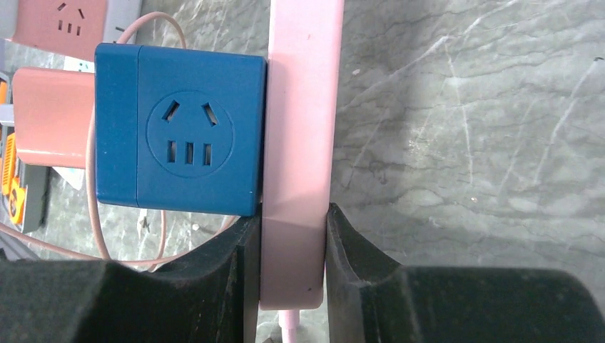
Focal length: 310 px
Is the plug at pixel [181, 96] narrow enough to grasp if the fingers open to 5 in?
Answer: Yep
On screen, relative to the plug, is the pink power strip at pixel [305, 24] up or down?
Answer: Up
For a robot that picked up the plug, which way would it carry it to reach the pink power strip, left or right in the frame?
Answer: Right
